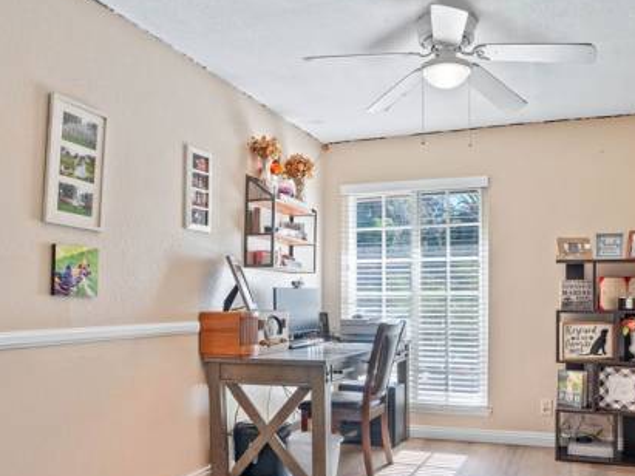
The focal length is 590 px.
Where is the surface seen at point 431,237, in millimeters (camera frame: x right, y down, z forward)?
(996, 2, 4993)

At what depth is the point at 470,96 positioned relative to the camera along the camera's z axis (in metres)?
4.14

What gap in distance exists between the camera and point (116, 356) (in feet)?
9.90

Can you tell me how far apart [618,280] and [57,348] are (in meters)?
3.63

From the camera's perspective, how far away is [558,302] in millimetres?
4476

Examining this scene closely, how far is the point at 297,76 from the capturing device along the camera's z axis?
390 centimetres

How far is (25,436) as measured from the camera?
2.52 m

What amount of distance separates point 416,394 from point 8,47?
12.3 ft

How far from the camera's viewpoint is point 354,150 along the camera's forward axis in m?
5.37

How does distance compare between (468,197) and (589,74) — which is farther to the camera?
(468,197)

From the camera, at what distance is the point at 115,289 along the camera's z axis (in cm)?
306

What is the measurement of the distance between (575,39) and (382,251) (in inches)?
96.4

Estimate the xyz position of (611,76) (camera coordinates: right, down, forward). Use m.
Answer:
(1.88, -1.02, 3.68)

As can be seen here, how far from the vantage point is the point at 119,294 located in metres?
3.09

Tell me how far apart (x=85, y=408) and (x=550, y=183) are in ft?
12.1

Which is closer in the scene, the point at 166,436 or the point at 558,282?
the point at 166,436

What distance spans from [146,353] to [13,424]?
0.80m

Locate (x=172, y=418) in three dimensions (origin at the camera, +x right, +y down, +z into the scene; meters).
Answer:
(-0.80, 1.02, 3.32)

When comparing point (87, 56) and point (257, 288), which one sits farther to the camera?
point (257, 288)

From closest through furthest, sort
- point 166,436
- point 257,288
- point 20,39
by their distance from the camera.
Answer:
1. point 20,39
2. point 166,436
3. point 257,288

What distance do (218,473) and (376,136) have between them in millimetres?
3082

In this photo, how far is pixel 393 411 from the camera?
14.9ft

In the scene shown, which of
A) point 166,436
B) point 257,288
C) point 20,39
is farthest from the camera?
point 257,288
